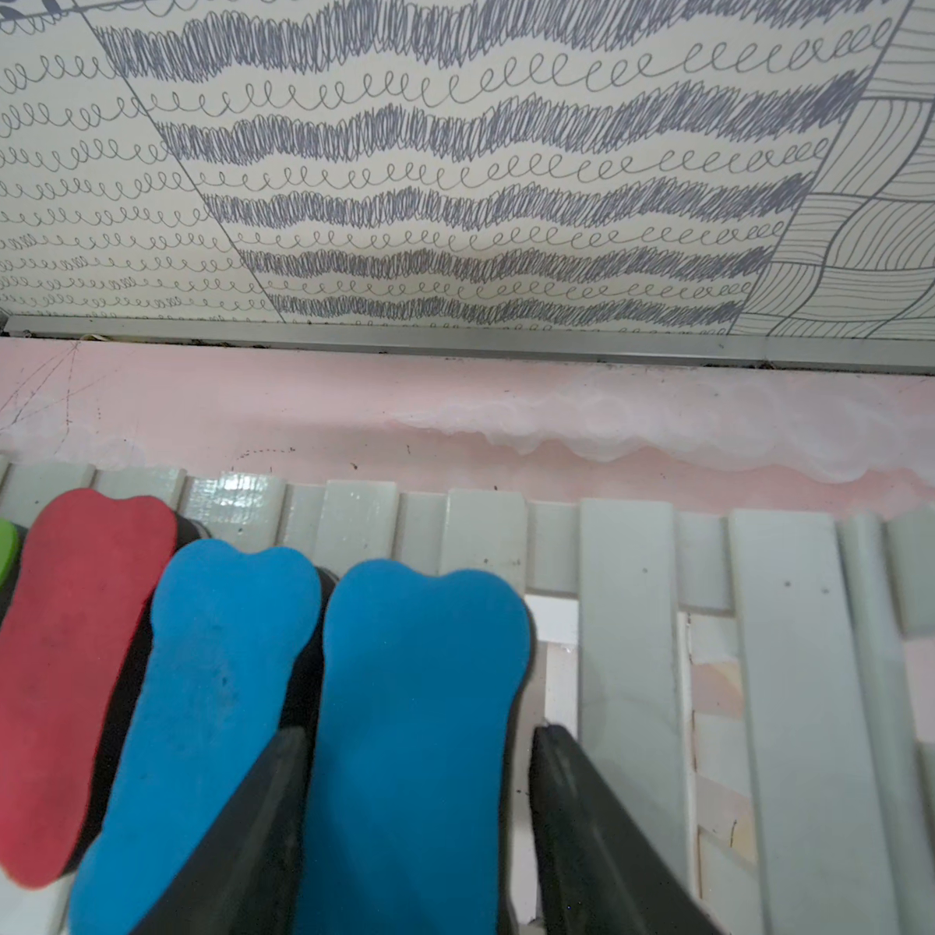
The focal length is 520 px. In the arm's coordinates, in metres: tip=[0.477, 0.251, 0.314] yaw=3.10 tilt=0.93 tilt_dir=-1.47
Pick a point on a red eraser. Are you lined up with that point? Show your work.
Red eraser: pixel (13, 781)
Going straight down, the gripper lands at: (416, 755)
Error right in the image ≈ -0.080 m
Error up in the image ≈ -0.005 m
Image right, in the arm's axes = (cos(yaw), sin(yaw)) = (cos(3.10), sin(3.10)) = (-0.999, 0.042)
Image up, in the arm's axes = (-sin(yaw), cos(yaw)) = (-0.042, -0.999)
Move = error right · image right + error up · image up = -0.080 · (-0.999, 0.042) + (-0.005) · (-0.042, -0.999) = (0.080, 0.002) m
Target = tip + move = (0.477, 0.251) + (0.080, 0.002) = (0.557, 0.253) m
Length of the move = √(0.080² + 0.002²) = 0.080 m
Lined up (within 0.02 m)? 0.080 ≥ 0.02, so no
